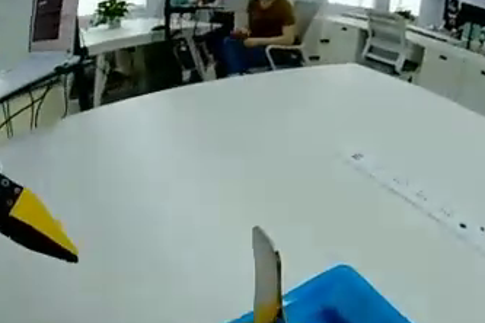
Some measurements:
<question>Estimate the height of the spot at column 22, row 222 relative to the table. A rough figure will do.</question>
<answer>14 cm.</answer>
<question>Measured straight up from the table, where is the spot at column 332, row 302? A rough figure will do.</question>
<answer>2 cm.</answer>
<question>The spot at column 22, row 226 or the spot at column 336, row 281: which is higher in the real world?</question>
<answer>The spot at column 22, row 226.</answer>
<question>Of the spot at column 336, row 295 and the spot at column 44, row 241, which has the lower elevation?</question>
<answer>The spot at column 336, row 295.</answer>
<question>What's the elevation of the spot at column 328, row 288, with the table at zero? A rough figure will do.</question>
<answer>4 cm.</answer>
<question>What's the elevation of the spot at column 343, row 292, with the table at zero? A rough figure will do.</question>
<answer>3 cm.</answer>
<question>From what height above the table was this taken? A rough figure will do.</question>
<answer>24 cm.</answer>
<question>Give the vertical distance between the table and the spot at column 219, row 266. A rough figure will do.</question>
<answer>0 cm.</answer>
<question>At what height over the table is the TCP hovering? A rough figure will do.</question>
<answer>11 cm.</answer>
